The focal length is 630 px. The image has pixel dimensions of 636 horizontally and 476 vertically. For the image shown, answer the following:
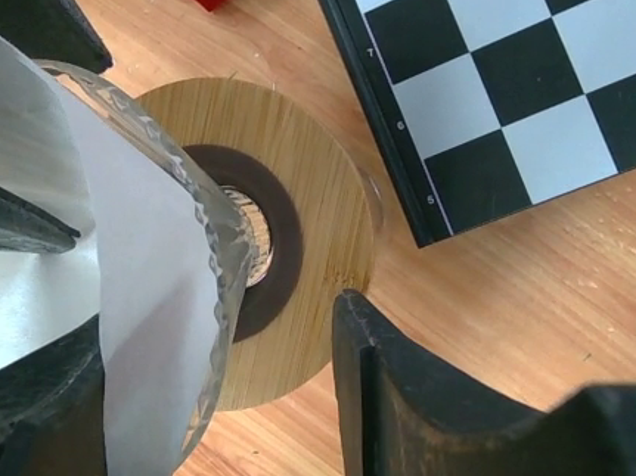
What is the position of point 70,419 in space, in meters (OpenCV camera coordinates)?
(-0.031, 0.022, 0.077)

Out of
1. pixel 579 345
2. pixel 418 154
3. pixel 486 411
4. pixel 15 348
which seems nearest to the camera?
pixel 486 411

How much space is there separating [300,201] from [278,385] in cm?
5.4

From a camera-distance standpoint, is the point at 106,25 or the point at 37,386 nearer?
the point at 37,386

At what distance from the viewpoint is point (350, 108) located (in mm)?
323

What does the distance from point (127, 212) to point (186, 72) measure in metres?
0.252

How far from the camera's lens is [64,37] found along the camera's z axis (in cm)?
16.0

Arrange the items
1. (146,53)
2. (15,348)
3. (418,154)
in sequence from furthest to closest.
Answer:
1. (146,53)
2. (418,154)
3. (15,348)

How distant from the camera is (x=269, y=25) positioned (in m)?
0.328

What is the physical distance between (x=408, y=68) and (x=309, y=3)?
0.253ft

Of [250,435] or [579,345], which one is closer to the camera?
[579,345]

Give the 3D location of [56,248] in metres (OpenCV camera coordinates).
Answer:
(-0.066, 0.003, 0.155)

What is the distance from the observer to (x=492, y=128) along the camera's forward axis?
27.6 centimetres

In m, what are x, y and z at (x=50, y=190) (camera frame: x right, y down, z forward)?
(-0.063, -0.011, 0.145)

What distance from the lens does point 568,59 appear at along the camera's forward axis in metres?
0.269

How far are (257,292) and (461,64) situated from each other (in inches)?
5.99

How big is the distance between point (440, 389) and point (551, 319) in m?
0.248

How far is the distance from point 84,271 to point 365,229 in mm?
76

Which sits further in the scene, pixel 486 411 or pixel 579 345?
pixel 579 345

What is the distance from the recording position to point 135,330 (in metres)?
0.104

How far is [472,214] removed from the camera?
0.280m

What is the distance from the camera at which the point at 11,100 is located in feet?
0.399

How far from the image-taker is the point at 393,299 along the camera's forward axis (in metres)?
0.324
